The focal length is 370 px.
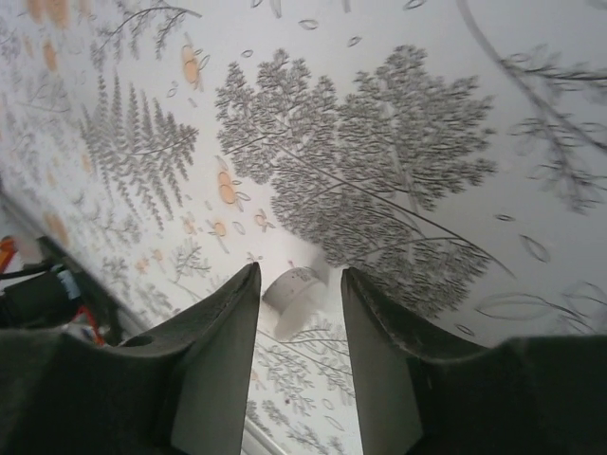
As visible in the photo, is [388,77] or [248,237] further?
[248,237]

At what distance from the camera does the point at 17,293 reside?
38.3 centimetres

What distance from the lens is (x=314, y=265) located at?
162 millimetres

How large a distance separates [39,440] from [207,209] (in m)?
0.177

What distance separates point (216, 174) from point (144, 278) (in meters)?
0.155

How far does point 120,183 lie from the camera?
0.270 meters

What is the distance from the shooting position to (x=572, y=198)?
0.303 ft

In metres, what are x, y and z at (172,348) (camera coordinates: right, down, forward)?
(-0.024, 0.022, 0.067)

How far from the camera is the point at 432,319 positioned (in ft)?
0.431

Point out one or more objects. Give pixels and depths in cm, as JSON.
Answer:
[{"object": "mat", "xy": [427, 114], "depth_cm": 10.9}, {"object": "loose cap", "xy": [296, 293], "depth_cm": 14.5}]

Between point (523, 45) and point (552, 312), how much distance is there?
0.071 meters

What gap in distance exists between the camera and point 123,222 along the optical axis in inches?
11.39

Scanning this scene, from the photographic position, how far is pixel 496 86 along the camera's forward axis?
9.5cm

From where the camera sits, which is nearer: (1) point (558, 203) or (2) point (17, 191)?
(1) point (558, 203)

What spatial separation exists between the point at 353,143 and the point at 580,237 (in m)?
0.071

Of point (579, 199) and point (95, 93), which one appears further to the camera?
point (95, 93)

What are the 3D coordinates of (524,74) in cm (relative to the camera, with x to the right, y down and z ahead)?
(5.4, -3.7, 9.1)

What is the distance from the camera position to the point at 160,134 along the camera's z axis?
21.1cm
